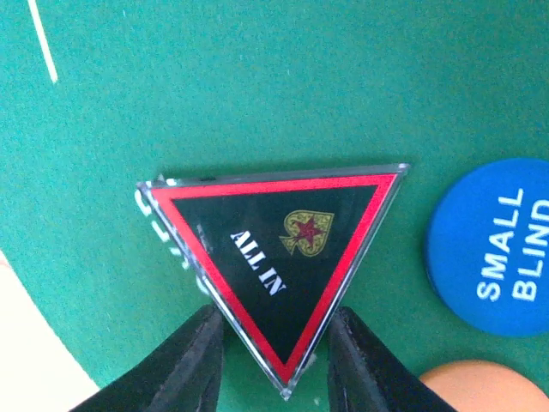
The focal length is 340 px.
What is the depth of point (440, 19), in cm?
8.8
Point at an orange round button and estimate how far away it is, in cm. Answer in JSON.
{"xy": [472, 385], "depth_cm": 9.2}
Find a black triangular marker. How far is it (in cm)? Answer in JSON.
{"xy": [275, 244], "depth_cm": 8.2}
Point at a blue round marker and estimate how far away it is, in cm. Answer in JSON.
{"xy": [486, 251], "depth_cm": 9.0}
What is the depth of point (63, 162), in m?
0.093
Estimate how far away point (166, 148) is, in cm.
9.2
